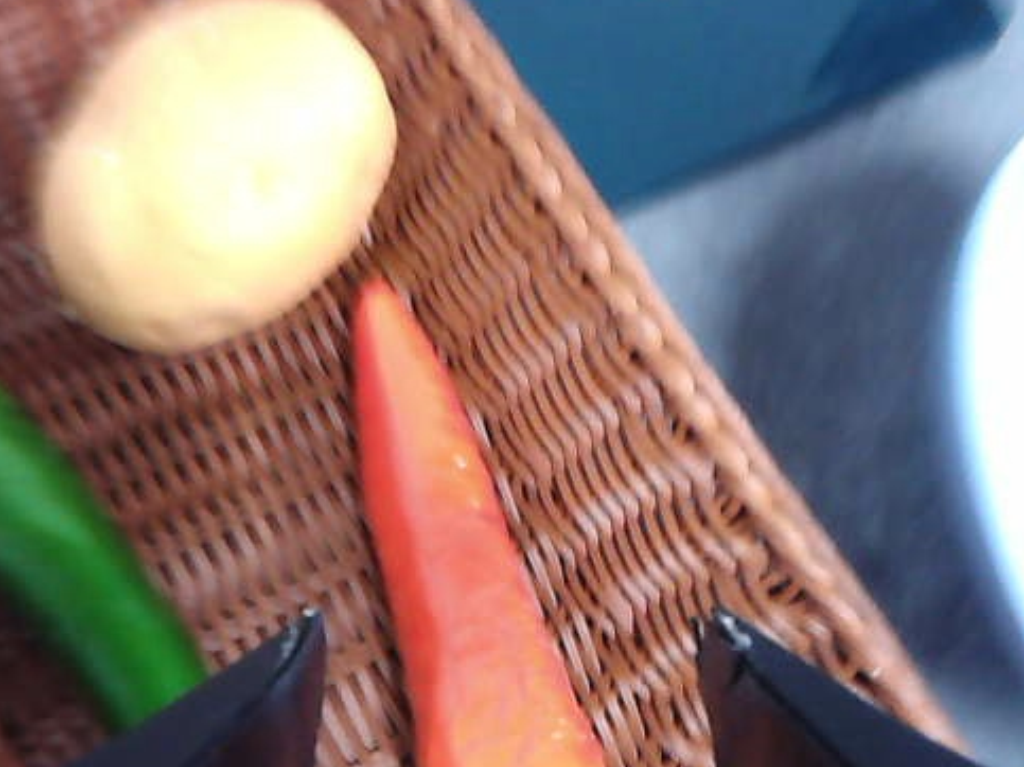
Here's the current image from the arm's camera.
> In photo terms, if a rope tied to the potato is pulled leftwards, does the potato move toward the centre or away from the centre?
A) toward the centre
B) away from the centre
B) away from the centre
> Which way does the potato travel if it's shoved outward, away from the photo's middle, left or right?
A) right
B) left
B) left
